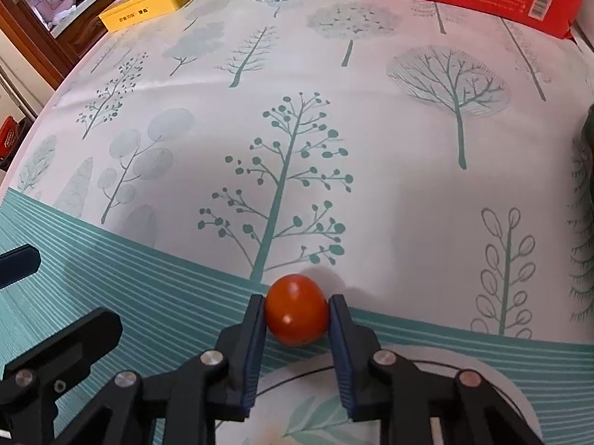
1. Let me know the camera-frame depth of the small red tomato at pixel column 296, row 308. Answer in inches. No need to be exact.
Somewhere near 4 in.
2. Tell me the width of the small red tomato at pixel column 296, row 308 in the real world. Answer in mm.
About 25 mm across.
